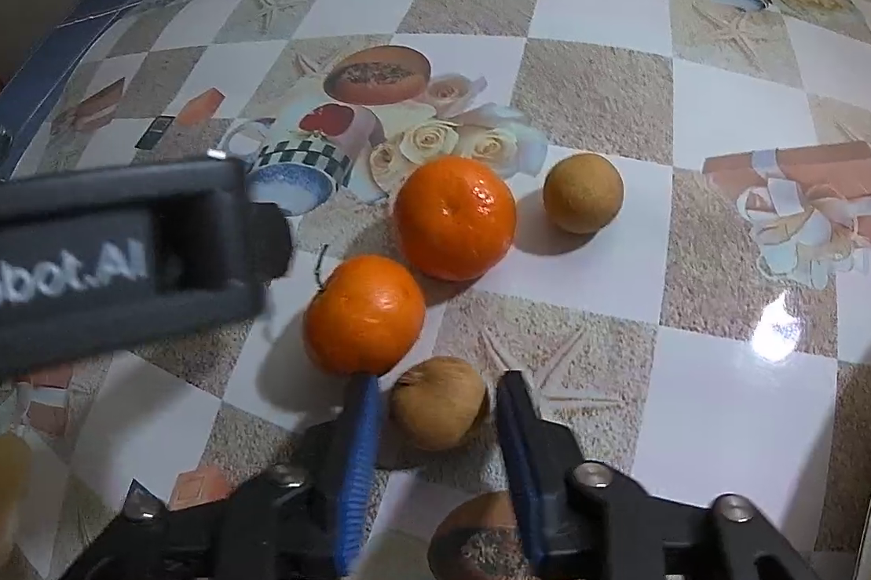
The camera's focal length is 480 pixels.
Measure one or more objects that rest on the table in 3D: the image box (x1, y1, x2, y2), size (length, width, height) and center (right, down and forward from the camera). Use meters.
- brown round fruit: [543, 153, 624, 235], [0.024, 0.020, 0.021], [0.046, -0.027, 0.144] m

